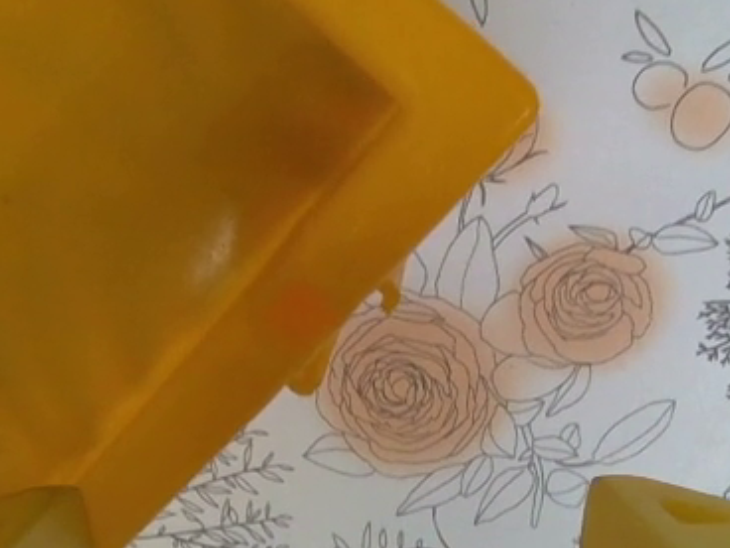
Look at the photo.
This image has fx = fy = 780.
the yellow bin @ (76, 151) observed depth - 16cm.
viewer distance to the point at (590, 110) - 15cm.
nearer to lens (the point at (637, 185) / the point at (600, 541)) - The point at (600, 541).
farther of the point at (304, 90) and the point at (598, 515) - The point at (304, 90).
the point at (197, 481) z-depth - 18cm.
the point at (98, 294) depth - 17cm.
